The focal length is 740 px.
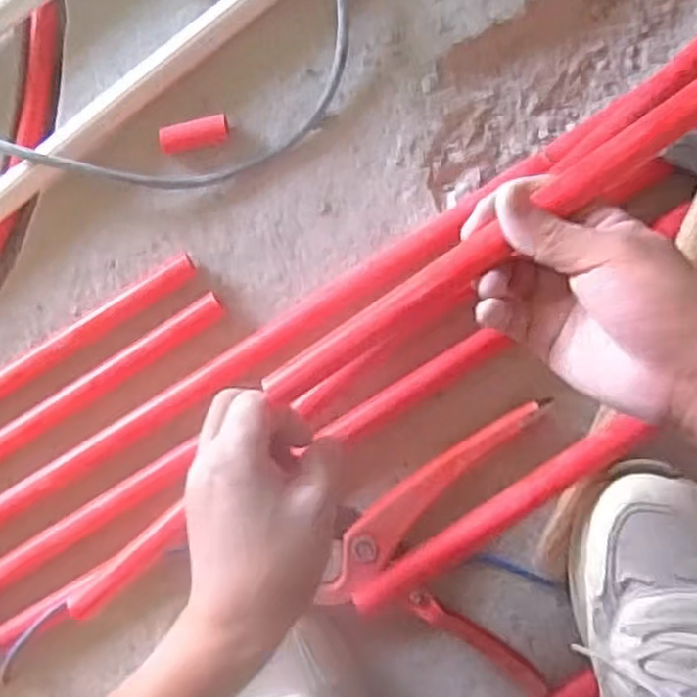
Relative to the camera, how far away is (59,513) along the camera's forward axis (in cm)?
56.2

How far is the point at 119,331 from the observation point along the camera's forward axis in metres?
0.564

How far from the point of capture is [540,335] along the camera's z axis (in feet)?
1.410

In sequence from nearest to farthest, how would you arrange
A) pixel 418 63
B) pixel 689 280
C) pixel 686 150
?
1. pixel 689 280
2. pixel 686 150
3. pixel 418 63

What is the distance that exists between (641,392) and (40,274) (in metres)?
0.433

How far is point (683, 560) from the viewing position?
487mm

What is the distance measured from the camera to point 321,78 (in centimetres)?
54.4

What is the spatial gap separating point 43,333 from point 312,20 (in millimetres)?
319

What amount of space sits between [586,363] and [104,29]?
436 mm

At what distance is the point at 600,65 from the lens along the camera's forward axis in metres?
0.558

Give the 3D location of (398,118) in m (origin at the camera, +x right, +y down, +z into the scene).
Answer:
(0.037, -0.171, 0.545)

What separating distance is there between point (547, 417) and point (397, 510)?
12.4 centimetres

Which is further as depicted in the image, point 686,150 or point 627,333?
point 686,150

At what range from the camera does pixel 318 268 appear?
1.818 ft

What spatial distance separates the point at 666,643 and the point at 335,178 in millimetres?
362

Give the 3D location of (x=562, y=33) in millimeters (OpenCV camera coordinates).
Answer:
(159, -236, 556)

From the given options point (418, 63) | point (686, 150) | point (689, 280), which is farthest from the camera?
point (418, 63)

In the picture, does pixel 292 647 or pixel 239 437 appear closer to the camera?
pixel 239 437

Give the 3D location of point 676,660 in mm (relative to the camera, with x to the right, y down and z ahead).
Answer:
(186, 177, 469)

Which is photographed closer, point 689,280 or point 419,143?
point 689,280

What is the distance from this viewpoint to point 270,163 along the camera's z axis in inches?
21.72

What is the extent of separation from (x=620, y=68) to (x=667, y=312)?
0.278m

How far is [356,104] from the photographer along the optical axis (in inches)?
21.41
